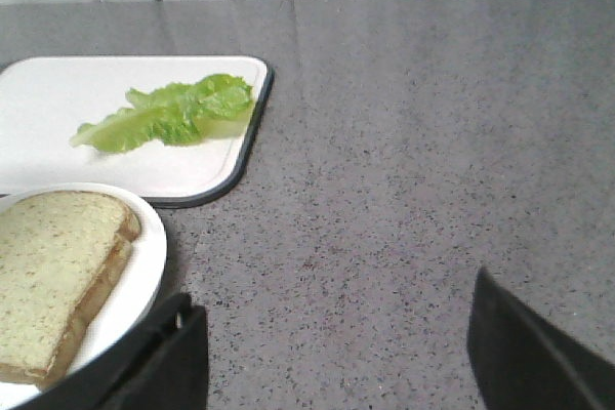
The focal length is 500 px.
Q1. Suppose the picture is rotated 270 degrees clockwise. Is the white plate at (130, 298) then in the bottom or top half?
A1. Bottom.

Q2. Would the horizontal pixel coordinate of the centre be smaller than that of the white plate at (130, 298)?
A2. No.

